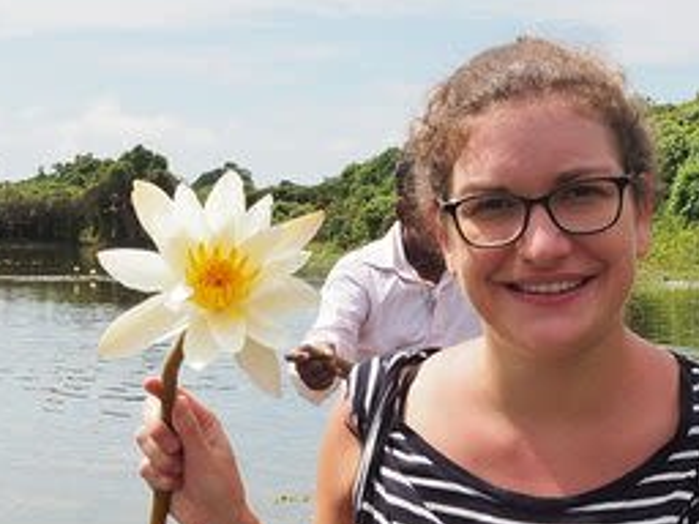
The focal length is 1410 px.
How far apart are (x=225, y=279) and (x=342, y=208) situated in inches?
2013

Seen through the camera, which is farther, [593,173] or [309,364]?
[309,364]

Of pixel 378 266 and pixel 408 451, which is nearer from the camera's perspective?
pixel 408 451

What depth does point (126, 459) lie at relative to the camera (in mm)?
10726

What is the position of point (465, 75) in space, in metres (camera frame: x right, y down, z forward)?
(0.14, -0.22, 1.67)

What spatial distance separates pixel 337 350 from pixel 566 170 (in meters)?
3.20

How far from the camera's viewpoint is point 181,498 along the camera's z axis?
156cm

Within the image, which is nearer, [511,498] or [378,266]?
[511,498]

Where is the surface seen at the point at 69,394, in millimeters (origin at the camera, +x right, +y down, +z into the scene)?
(-2818, 1333, 14067)

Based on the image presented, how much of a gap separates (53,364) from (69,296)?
12.6 meters

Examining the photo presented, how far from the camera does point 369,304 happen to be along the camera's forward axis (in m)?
4.88

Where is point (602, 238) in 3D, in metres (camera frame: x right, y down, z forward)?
(0.28, -0.03, 1.55)

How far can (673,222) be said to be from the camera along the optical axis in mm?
37042

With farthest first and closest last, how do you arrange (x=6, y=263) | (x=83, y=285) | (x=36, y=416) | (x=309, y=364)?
1. (x=6, y=263)
2. (x=83, y=285)
3. (x=36, y=416)
4. (x=309, y=364)

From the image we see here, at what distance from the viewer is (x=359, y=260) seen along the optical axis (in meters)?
4.95

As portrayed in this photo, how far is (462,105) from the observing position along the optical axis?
5.35 ft

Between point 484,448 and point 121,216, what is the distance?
60368 mm

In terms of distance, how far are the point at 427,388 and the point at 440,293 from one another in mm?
3040

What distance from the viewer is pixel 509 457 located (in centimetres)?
163

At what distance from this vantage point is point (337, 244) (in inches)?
2009

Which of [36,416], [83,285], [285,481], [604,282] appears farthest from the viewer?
[83,285]

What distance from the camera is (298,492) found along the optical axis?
9.64 meters

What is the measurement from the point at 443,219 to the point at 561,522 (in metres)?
0.37
